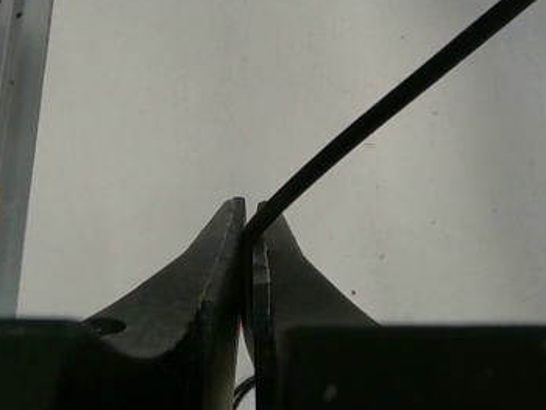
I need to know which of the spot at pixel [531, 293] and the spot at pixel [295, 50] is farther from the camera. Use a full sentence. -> Between the spot at pixel [295, 50] and the spot at pixel [531, 293], the one that lies farther from the camera is the spot at pixel [295, 50].
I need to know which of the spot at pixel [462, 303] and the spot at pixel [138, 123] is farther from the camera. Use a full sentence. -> Between the spot at pixel [138, 123] and the spot at pixel [462, 303], the one that lies farther from the camera is the spot at pixel [138, 123].
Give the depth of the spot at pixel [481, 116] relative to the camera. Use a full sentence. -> The spot at pixel [481, 116] has a depth from the camera of 0.356m.
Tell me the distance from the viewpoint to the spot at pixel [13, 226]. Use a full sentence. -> The distance between the lens and the spot at pixel [13, 226] is 0.359m.
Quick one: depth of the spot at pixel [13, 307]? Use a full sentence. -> The camera is separated from the spot at pixel [13, 307] by 0.341m.
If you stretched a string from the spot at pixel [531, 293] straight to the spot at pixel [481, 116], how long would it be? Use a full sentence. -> Between the spot at pixel [531, 293] and the spot at pixel [481, 116], the distance is 0.106m.
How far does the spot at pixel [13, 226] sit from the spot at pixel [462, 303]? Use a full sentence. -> The direct distance between the spot at pixel [462, 303] and the spot at pixel [13, 226] works out to 0.255m.
